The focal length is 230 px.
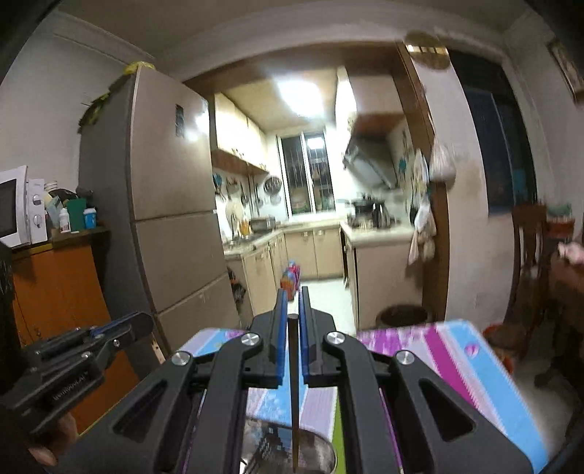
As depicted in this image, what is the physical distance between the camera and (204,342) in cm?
56.0

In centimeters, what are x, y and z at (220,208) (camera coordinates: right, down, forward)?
(-82.5, -37.6, 242.1)

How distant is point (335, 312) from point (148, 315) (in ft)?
7.126

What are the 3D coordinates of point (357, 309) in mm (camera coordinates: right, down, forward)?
(489, 523, 1607)

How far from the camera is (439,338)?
0.413 metres

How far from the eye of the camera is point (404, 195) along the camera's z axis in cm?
178.2

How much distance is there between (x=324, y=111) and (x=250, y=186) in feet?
5.220

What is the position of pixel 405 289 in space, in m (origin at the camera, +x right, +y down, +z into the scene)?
(0.832, 0.361, 1.496)

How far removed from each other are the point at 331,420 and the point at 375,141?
7.309 feet

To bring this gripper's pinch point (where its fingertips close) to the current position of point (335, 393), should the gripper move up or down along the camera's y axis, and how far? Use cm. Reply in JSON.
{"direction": "down", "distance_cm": 24.5}

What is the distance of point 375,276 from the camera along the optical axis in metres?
1.510

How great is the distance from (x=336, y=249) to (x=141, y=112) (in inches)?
105.59

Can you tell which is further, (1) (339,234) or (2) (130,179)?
(1) (339,234)

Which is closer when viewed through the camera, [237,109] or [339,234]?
[237,109]

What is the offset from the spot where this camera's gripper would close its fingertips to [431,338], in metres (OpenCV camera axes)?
(0.327, 0.195, 0.295)

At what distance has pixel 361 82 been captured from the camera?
1293 mm

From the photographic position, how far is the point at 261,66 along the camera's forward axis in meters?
1.191

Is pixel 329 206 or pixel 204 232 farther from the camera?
pixel 329 206

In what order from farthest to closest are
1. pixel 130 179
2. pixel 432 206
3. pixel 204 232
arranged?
pixel 432 206 > pixel 204 232 > pixel 130 179

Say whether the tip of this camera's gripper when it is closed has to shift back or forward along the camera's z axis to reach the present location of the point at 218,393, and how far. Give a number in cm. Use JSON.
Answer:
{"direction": "back", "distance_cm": 7.8}

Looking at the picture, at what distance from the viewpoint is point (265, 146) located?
3.255 metres

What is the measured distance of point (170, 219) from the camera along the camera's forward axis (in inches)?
32.86

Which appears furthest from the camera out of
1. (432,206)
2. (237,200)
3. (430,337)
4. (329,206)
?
(329,206)

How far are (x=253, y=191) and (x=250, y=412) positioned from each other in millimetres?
3356

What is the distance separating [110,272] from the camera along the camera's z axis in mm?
744

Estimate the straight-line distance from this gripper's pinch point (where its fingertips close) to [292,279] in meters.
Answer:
2.633

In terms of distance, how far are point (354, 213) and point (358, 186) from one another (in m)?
1.208
